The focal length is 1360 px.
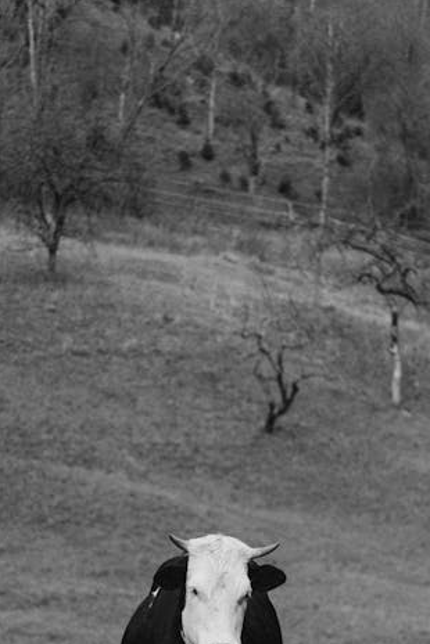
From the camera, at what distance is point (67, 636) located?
2866cm

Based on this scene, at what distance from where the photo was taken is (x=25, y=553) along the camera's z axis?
112 feet

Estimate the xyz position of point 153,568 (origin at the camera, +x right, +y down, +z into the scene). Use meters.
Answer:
(-1.59, 6.39, 34.89)

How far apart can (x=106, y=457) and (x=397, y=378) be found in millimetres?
14439

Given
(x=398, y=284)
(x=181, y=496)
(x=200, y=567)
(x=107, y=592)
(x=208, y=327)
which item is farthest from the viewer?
(x=398, y=284)

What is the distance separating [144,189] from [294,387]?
27542 millimetres

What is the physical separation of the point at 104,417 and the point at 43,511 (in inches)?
340

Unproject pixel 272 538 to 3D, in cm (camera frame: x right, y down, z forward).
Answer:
(164, 612, 3827)

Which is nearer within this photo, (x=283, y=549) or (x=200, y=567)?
(x=200, y=567)

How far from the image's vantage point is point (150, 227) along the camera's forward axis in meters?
72.4

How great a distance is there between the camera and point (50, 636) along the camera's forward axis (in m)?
28.5

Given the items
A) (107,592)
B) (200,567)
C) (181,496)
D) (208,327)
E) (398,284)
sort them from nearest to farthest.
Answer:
(200,567)
(107,592)
(181,496)
(208,327)
(398,284)

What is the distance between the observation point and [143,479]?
1632 inches

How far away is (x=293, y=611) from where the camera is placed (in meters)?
32.5

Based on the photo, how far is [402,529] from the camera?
41520 mm

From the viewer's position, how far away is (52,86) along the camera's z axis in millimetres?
70973

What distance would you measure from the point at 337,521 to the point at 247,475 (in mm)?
3504

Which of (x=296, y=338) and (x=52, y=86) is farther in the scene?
(x=52, y=86)

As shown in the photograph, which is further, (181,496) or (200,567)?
(181,496)

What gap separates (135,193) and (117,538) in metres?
33.8

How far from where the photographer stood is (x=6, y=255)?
58151 millimetres

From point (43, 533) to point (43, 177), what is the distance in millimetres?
23846

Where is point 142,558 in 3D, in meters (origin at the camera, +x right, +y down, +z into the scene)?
(-1.89, 6.18, 35.08)
